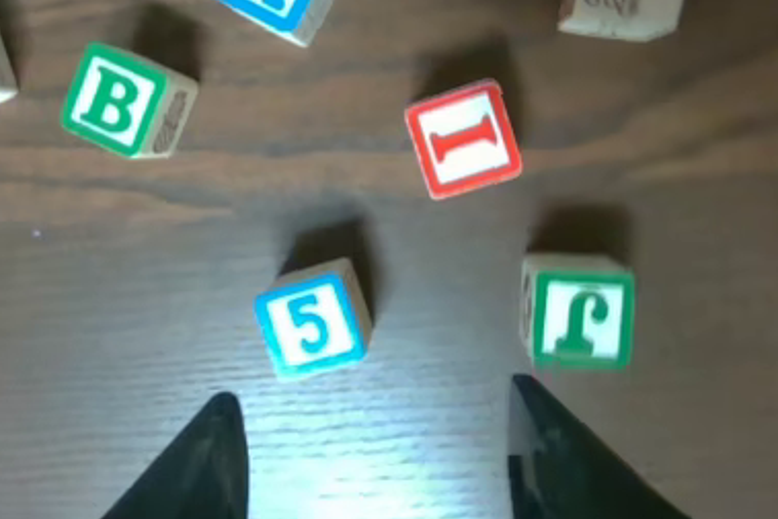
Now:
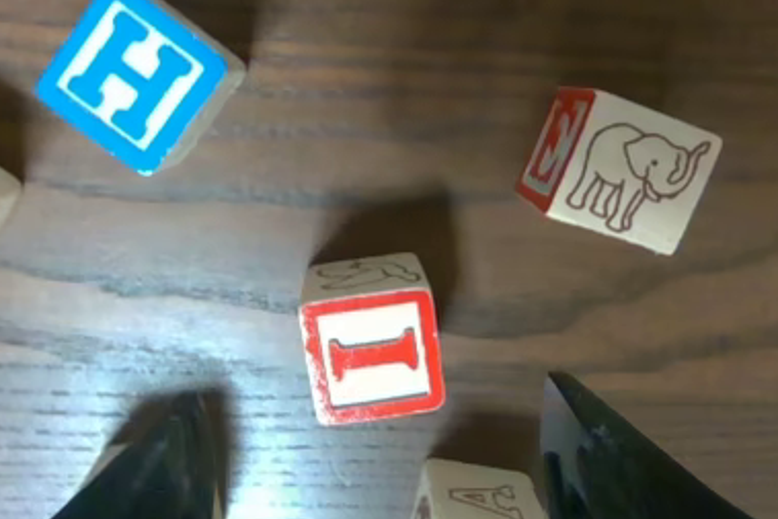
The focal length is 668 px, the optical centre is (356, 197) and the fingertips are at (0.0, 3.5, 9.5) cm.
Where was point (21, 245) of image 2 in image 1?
[203, 131]
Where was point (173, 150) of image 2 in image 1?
[305, 17]
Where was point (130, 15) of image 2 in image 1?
out of view
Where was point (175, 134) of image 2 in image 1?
[304, 3]
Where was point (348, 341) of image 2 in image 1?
[444, 133]
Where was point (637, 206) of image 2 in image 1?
out of view
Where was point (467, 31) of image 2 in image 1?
out of view
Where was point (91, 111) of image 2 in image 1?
out of view
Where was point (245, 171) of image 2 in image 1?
[353, 50]
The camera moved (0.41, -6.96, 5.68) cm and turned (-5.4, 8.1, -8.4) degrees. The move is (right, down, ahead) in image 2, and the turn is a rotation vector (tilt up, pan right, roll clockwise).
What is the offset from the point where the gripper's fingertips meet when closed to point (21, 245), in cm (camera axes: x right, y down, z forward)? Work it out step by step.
Same point in image 1: (203, 131)
Lens distortion: small
Corrected for the turn = (203, 131) rotated by (5.4, -8.1, 8.4) degrees = (113, 32)
Disparity in y = 32 - 245 = -213 px
Pixels from centre = 32 - 197 = -165 px
Depth = (focal length * move down - pixels from centre * move ahead) / disparity = (668 * (-6.96) - (-165) * 5.68) / (-213) = (-4649.28 - (-937.2)) / (-213) = -3712.08 / (-213) = 17.4 cm
Right of the camera = (x - centre x) * depth / focal length = (21 - 356) * 17.4 / 668 = -8.7 cm
Down from the camera = (y - centre y) * depth / focal length = (245 - 197) * 17.4 / 668 = 1.3 cm
From the fingertips = (right, down, depth) - fingertips = (-8.7, 1.3, 17.4) - (0.0, 3.5, 9.5) = (-8.7, -2.2, 7.9) cm
Is that point where the fingertips would close? no
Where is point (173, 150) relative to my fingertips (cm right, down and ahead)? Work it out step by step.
Same point in image 1: (305, 17)
Lens distortion: small
Corrected for the turn = (305, 17) rotated by (5.4, -8.1, 8.4) degrees = (239, -69)
Disparity in y = -69 - 150 = -219 px
Pixels from centre = -69 - 197 = -266 px
Depth = (focal length * move down - pixels from centre * move ahead) / disparity = (668 * (-6.96) - (-266) * 5.68) / (-219) = (-4649.28 - (-1510.88)) / (-219) = -3138.4 / (-219) = 14.3 cm
Right of the camera = (x - centre x) * depth / focal length = (173 - 356) * 14.3 / 668 = -3.9 cm
Down from the camera = (y - centre y) * depth / focal length = (150 - 197) * 14.3 / 668 = -1.0 cm
From the fingertips = (right, down, depth) - fingertips = (-3.9, -1.0, 14.3) - (0.0, 3.5, 9.5) = (-3.9, -4.5, 4.8) cm
Is that point where the fingertips would close? no
